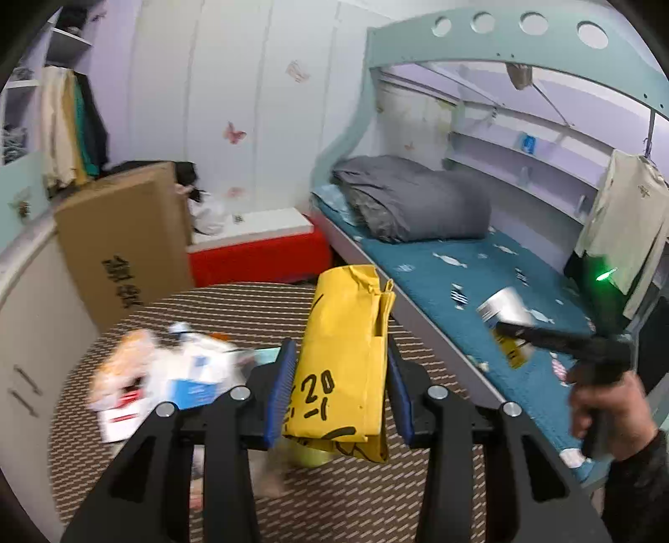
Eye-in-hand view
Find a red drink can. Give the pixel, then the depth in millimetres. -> This image doesn't seem to have a red drink can in it.
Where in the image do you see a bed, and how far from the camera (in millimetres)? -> [480, 267], 1086 millimeters
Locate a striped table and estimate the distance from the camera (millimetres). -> [234, 308], 365 millimeters
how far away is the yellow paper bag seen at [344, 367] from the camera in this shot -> The camera is 102 millimeters from the yellow paper bag seen at [344, 367].
